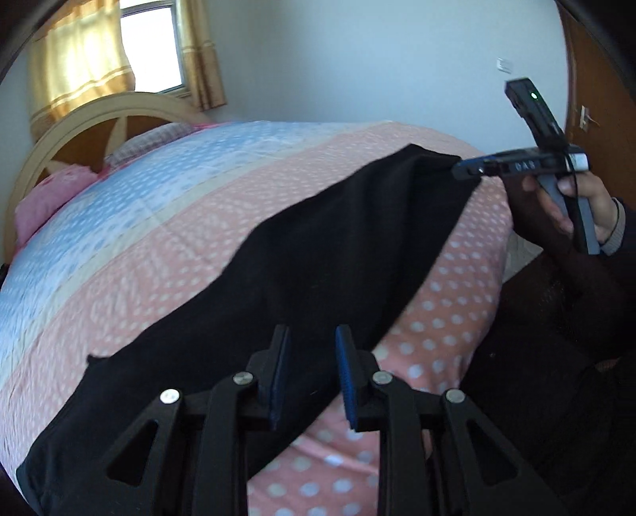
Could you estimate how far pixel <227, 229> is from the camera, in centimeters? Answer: 30.7 centimeters.
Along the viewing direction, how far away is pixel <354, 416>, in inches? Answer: 2.6 inches.
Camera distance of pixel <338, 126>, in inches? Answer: 29.7 inches.
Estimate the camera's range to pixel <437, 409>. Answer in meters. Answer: 0.062 meters.
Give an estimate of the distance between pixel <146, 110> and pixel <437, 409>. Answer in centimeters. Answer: 201.4 centimeters.
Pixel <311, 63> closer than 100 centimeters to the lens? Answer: No.
